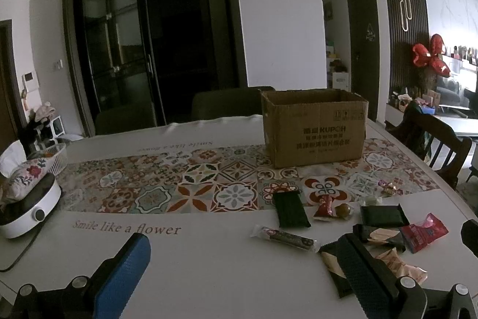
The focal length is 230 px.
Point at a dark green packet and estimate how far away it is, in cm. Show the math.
Pixel: (287, 202)
Endpoints: (277, 213), (303, 206)
Apparent span = √((303 - 277)² + (213 - 206)²) = 27 px
Actual span ≈ 4.8 cm
Distance = focal length × actual span / apparent span = 230 × 4.8 / 27 = 40.9 cm
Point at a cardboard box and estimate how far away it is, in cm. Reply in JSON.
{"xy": [310, 127], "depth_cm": 45.8}
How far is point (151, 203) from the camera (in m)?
0.443
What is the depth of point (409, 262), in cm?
24.4
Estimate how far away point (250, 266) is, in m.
0.293
